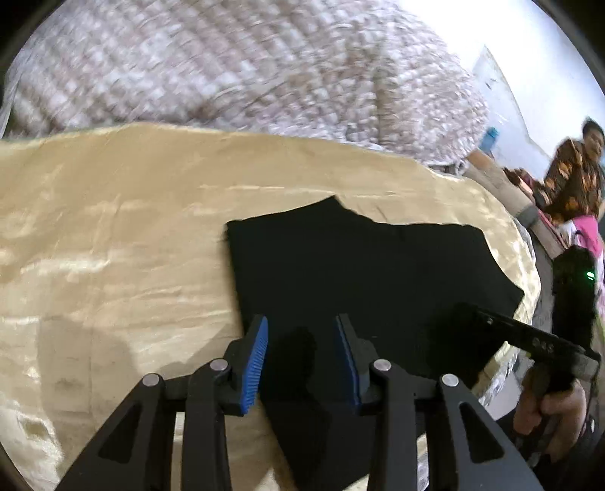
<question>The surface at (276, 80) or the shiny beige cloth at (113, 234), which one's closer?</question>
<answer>The shiny beige cloth at (113, 234).</answer>
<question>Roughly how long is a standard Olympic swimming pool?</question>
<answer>A standard Olympic swimming pool is 50 metres long.</answer>
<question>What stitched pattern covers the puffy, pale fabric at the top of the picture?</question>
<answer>A quilted diamond pattern</answer>
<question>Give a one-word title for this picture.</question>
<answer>Fabric</answer>
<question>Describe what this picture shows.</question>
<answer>A gripper with black and blue jaws reaches over a black cloth lying on a shiny gold surface, with a second gripping tool held by a hand at the right and a person in the background.</answer>
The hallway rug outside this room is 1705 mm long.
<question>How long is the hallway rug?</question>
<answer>The hallway rug is 1705 mm long.</answer>
